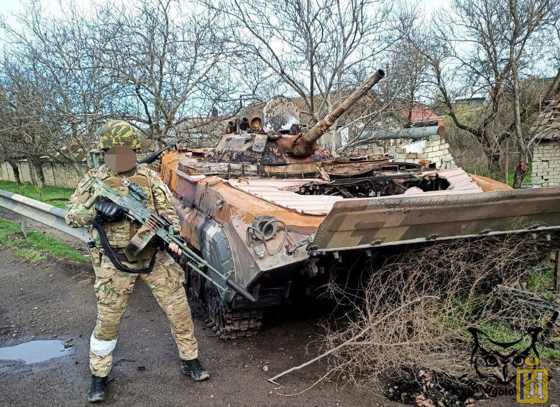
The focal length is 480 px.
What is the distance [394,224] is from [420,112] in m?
12.3

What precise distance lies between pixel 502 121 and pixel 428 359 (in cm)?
1333

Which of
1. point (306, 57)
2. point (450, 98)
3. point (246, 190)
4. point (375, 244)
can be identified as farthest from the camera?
point (450, 98)

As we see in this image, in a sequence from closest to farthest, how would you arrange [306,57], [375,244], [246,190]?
[375,244], [246,190], [306,57]

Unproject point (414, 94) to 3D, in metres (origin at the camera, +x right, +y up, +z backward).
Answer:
(3.62, 2.94, -13.09)

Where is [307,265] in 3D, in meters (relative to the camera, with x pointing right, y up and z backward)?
(0.20, -0.47, -3.64)

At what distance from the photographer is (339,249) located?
11.2ft

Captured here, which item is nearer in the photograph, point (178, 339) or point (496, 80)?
point (178, 339)

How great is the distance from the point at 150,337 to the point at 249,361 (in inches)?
43.7

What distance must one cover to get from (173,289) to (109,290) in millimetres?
472

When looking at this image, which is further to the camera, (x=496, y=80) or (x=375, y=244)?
(x=496, y=80)

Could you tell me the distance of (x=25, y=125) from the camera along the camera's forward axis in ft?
36.7

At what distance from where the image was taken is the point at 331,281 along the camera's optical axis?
4031 millimetres

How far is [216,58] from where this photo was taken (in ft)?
38.9

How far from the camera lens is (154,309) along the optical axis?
17.9 feet

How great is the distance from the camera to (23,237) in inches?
329

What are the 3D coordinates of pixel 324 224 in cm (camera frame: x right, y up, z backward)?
(30, -14, -326)

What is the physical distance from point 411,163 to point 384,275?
263 centimetres

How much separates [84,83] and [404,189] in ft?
32.6

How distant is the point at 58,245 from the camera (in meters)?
8.04

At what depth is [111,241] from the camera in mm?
3549

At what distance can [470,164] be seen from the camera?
688 inches

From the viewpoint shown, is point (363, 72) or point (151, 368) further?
point (363, 72)
